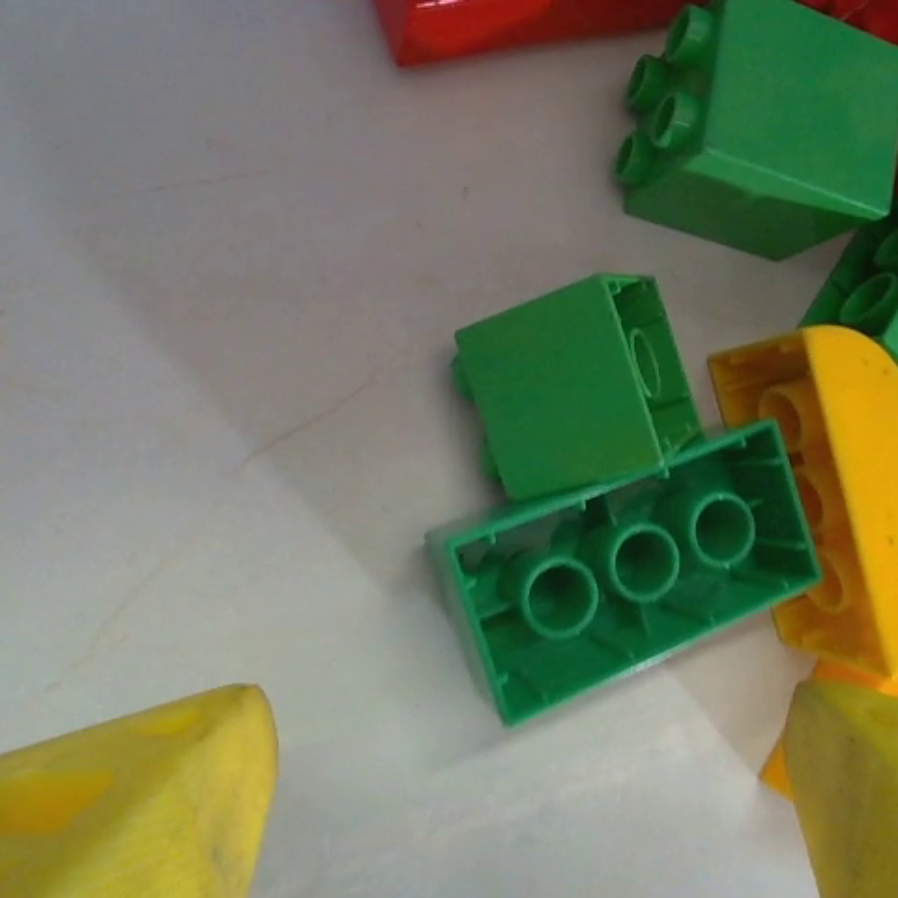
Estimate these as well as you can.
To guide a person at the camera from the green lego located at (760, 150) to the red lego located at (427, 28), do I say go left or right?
Left.
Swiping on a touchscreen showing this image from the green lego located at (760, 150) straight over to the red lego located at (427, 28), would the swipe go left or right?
Left.
